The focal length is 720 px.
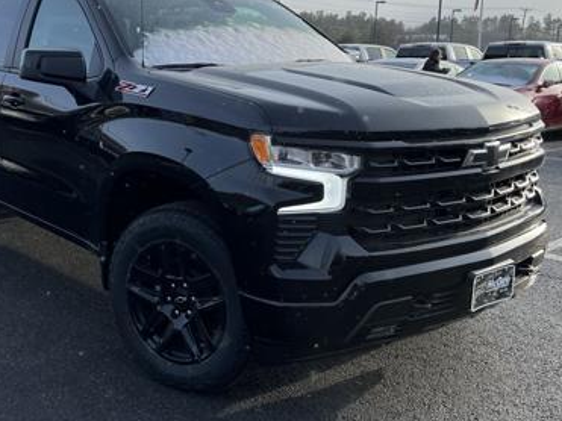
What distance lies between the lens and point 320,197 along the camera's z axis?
2.77 metres

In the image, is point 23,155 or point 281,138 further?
point 23,155

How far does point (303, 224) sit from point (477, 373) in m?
1.43

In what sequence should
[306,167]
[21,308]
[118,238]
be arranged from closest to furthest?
[306,167] < [118,238] < [21,308]

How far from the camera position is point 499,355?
12.7 ft

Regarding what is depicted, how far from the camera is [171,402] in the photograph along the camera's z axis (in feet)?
10.6

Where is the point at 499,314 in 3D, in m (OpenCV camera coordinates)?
(1.28, 0.61, 4.46)

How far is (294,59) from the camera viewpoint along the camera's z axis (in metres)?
4.14

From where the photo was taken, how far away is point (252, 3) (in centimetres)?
461

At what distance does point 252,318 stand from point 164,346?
63 centimetres

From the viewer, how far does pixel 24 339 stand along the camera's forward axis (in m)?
3.76

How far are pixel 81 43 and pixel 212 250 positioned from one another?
5.22 ft

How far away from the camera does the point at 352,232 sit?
9.26ft

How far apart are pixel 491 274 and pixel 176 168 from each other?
55.7 inches

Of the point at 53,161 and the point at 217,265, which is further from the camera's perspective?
the point at 53,161

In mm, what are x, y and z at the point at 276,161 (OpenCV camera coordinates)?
(-19, -190, 2786)

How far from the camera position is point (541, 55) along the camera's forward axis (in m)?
17.6

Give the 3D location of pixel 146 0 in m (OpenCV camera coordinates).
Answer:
(-0.76, -1.19, 3.97)

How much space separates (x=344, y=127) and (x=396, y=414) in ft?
4.21

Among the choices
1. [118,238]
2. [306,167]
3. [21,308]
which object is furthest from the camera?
[21,308]

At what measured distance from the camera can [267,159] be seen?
2790 mm

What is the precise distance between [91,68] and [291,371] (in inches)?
71.5

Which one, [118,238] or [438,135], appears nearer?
[438,135]
